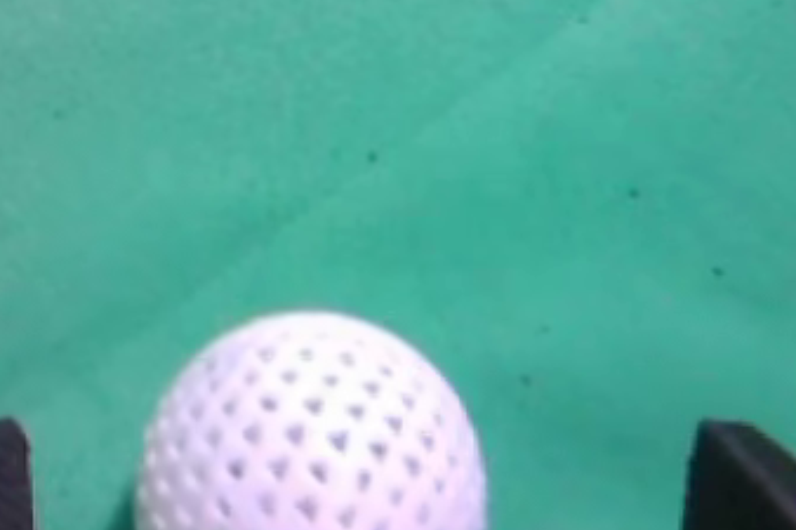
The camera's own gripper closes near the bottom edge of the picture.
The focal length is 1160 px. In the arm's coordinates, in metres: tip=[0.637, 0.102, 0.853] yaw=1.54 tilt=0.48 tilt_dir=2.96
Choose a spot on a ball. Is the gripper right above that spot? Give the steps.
Ball: at (312, 495)
Where the gripper would land: (368, 509)
Error right in the image: about -0.006 m
Error up in the image: about 0.001 m
Image right, in the arm's axes = (cos(yaw), sin(yaw)) = (cos(1.54), sin(1.54)) = (0.031, 1.000)
Image up, in the arm's axes = (-sin(yaw), cos(yaw)) = (-1.000, 0.031)
Move = error right * image right + error up * image up = -0.006 * (0.031, 1.000) + 0.001 * (-1.000, 0.031) = (-0.001, -0.006) m
New position = tip + move = (0.637, 0.102) + (-0.001, -0.006) = (0.636, 0.096) m
Length of the move = sqrt((-0.001)^2 + (-0.006)^2) = 0.006 m
Lined up (within 0.02 m)? 0.006 < 0.02, so yes
